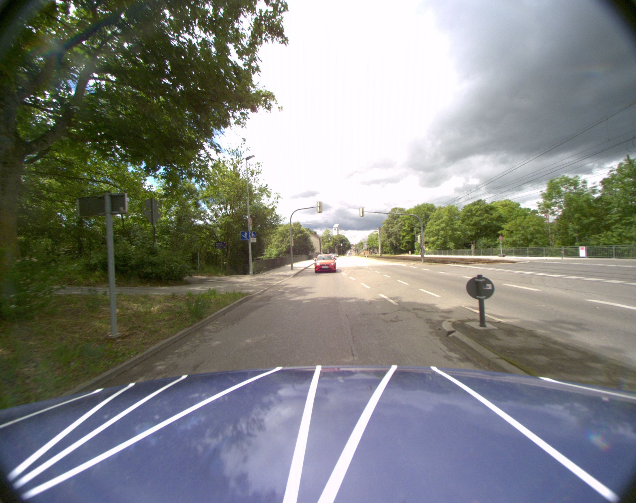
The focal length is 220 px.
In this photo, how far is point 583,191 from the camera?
24.9 meters

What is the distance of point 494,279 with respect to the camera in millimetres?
12538

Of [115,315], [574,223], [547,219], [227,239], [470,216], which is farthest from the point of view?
[470,216]

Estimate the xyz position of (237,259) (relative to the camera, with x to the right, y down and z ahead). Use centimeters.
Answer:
(-698, 51, 1897)

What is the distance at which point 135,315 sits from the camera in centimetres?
503

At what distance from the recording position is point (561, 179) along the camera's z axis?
25.9 metres

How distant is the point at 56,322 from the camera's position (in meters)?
3.92

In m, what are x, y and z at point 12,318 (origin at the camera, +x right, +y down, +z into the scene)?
(-4.64, 0.97, 3.38)

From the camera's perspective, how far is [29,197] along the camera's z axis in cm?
997

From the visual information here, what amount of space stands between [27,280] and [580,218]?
140 ft

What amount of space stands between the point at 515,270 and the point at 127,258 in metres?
23.7

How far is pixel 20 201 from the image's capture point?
12.1 meters

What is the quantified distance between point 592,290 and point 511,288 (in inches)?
92.1

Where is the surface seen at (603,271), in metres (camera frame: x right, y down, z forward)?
(17.50, 1.09, 13.74)

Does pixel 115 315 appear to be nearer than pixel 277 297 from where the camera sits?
Yes

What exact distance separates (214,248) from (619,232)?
3964 centimetres

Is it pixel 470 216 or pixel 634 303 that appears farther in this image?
pixel 470 216

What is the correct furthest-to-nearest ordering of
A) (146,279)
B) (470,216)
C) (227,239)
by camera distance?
1. (470,216)
2. (227,239)
3. (146,279)

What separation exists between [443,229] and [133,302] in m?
61.0

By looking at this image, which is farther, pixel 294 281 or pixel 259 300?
pixel 294 281

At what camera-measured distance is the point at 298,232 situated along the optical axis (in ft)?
165

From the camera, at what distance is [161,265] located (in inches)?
404

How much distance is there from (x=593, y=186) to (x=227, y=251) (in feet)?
127
